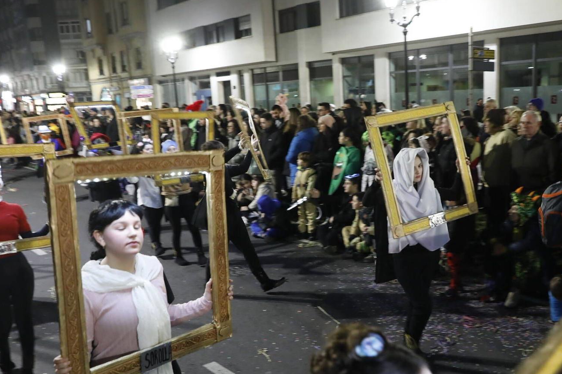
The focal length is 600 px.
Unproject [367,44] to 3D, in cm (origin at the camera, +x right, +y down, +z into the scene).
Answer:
(351, -575, 2413)

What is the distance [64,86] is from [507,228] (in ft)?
202

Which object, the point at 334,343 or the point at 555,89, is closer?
the point at 334,343

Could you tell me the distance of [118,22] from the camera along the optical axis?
47438 millimetres

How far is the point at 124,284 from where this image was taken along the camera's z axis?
9.75 feet

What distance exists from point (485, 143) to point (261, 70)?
26297 mm

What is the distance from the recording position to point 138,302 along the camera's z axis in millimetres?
2997

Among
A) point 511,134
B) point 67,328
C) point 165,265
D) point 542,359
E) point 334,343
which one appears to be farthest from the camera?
point 165,265

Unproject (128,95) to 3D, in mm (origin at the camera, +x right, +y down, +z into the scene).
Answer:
(-11638, -7039, 48017)

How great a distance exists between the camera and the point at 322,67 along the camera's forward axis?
2854 centimetres

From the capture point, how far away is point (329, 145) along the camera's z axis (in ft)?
31.7

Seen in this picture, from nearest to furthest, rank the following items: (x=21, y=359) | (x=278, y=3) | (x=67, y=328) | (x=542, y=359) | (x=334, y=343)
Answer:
(x=542, y=359) < (x=334, y=343) < (x=67, y=328) < (x=21, y=359) < (x=278, y=3)

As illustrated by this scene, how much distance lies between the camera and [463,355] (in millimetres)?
5200

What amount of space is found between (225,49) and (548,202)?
31.0 meters

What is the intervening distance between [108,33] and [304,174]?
45450mm

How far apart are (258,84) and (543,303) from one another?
28.4 m

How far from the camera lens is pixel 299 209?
1009 centimetres

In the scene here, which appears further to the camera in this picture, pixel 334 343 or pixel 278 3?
pixel 278 3

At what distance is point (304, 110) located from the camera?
48.2 ft

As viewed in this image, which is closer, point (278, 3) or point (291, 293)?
point (291, 293)

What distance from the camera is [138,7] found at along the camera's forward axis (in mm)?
44113

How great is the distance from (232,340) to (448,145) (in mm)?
3345

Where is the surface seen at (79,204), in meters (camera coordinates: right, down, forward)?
(-4.78, 0.45, 14.84)
